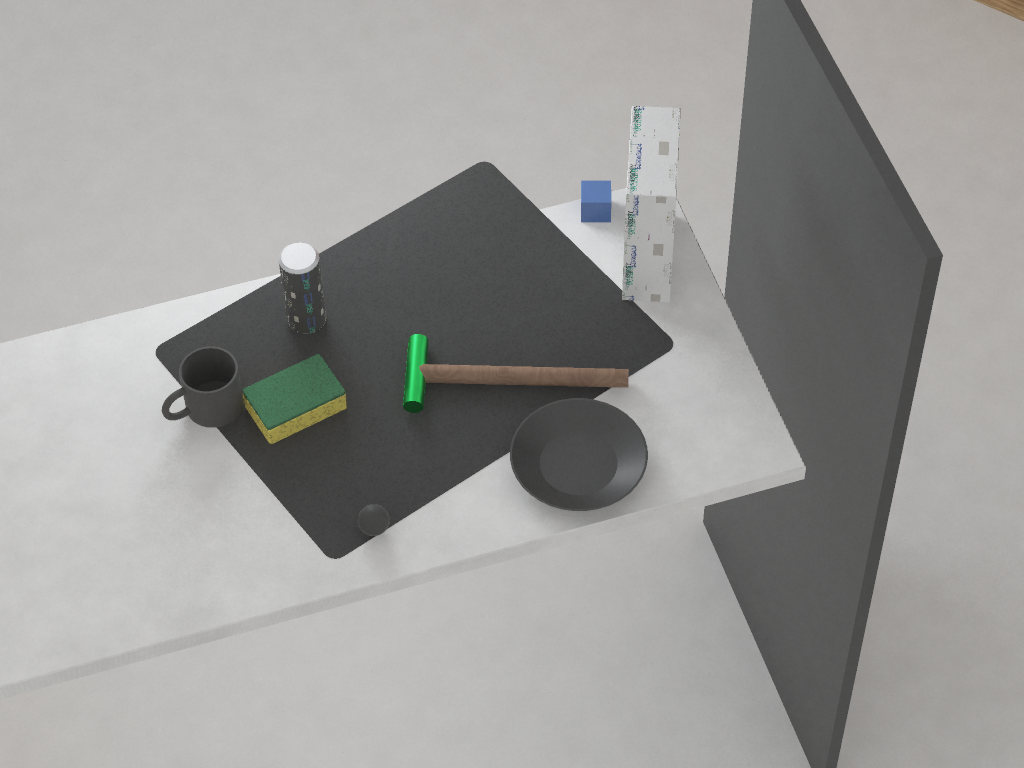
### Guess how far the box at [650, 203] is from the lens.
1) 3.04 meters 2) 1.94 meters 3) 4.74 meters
1

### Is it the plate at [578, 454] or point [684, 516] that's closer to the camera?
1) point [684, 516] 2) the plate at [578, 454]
2

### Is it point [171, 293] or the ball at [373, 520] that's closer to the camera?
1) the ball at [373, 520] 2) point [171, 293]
1

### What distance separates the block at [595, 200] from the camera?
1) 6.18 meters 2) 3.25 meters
2

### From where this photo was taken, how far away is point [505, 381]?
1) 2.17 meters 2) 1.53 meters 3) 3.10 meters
3

